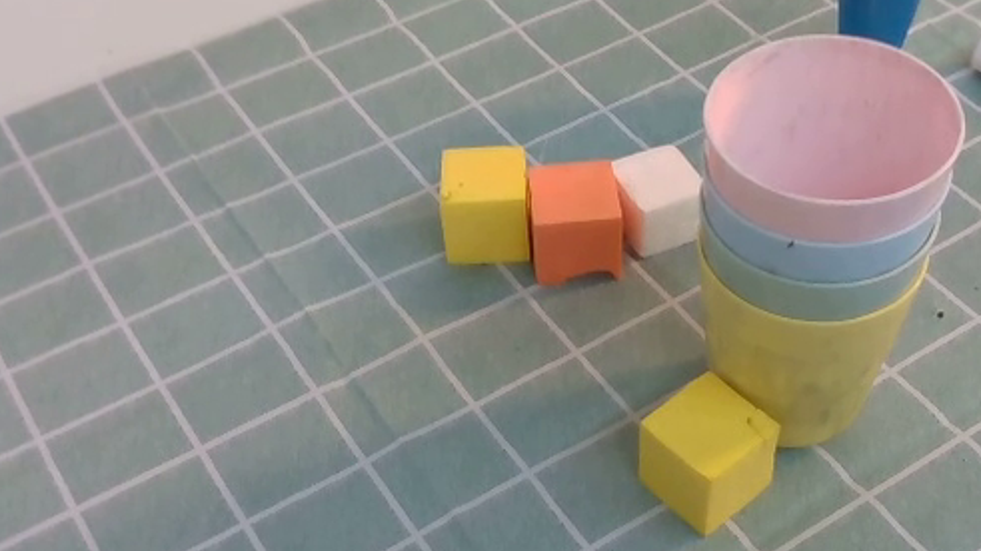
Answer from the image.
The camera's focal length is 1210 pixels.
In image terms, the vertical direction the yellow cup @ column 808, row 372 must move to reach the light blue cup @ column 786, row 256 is up.
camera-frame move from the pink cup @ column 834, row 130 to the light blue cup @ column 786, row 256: 2.1 centimetres to the left, 4.6 centimetres down and 3.3 centimetres back
